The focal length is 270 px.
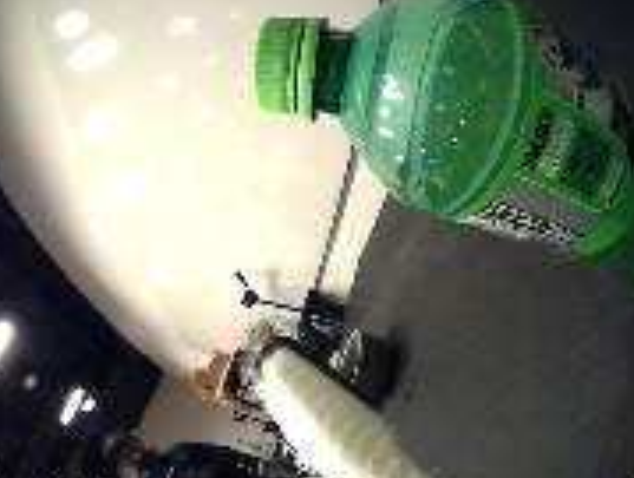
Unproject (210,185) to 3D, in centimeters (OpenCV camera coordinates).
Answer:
(-45.7, -23.6, 111.3)

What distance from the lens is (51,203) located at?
149.4 cm

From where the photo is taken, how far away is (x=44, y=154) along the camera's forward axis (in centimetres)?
112.6

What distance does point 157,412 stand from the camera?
4285 mm

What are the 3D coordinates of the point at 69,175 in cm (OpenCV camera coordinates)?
(-152.9, -41.4, 122.5)

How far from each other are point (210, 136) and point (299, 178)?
37.5 centimetres

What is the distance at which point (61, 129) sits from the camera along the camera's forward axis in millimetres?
981

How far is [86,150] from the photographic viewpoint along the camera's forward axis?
1.054 metres

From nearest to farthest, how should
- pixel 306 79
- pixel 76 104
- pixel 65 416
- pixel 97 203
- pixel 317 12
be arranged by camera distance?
1. pixel 306 79
2. pixel 317 12
3. pixel 76 104
4. pixel 97 203
5. pixel 65 416

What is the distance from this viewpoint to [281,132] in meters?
0.887

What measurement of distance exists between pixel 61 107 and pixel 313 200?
4.432ft

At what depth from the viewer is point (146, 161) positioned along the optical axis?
3.478 ft

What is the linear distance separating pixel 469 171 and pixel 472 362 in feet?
0.927

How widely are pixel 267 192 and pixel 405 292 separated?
2.387 ft

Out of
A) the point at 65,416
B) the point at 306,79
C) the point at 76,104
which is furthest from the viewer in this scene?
the point at 65,416

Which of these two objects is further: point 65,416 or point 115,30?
point 65,416

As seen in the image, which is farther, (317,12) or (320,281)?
(320,281)

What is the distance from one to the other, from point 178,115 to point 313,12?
60.8cm

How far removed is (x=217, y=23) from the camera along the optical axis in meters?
0.632

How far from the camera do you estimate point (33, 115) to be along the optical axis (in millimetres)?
923

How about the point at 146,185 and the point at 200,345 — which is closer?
the point at 146,185

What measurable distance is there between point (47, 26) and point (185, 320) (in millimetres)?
2448

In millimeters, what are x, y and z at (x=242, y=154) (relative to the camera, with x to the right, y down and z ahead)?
(-271, -323, 971)
